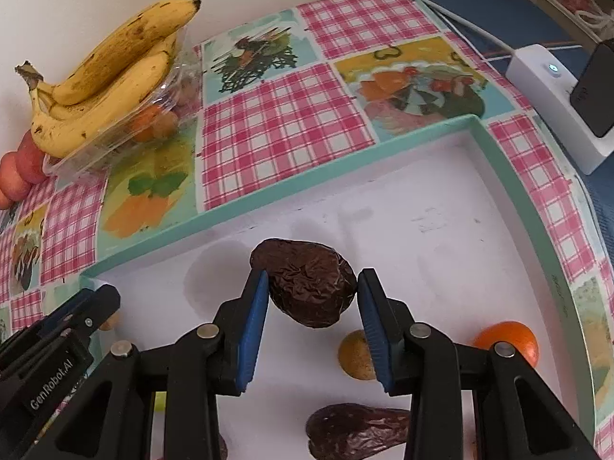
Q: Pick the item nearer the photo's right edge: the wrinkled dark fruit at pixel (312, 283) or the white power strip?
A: The white power strip
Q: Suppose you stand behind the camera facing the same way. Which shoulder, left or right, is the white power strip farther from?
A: Left
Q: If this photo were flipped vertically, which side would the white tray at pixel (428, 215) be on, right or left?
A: Right
